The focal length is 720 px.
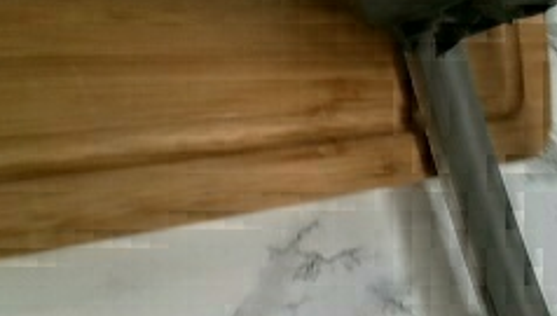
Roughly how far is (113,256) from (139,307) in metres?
0.014

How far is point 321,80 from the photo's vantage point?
19.3cm

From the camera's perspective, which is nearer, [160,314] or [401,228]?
[160,314]

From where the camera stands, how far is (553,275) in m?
0.265

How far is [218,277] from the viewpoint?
0.187 meters

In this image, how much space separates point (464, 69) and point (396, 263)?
6.3 cm

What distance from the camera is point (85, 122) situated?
0.156 metres

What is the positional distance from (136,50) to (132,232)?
0.136 feet

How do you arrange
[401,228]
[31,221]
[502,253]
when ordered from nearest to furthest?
[31,221] < [502,253] < [401,228]

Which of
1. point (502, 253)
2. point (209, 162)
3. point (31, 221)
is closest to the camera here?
point (31, 221)

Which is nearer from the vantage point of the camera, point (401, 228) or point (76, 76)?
point (76, 76)

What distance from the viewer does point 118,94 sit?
0.161m

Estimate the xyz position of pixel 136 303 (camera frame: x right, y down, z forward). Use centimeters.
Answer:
(-3.4, 3.5, 17.3)

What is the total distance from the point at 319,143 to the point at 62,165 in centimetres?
6.7

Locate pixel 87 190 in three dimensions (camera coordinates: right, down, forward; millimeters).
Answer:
(-40, 7, 154)

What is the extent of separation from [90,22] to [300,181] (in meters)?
0.064

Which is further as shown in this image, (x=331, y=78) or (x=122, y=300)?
(x=331, y=78)

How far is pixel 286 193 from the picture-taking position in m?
0.181

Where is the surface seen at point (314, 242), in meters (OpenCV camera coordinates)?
(0.010, 0.024, 0.206)

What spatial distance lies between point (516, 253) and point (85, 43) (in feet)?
0.405

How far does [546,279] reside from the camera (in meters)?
0.262

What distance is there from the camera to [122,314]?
0.559 ft

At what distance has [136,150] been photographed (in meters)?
0.161
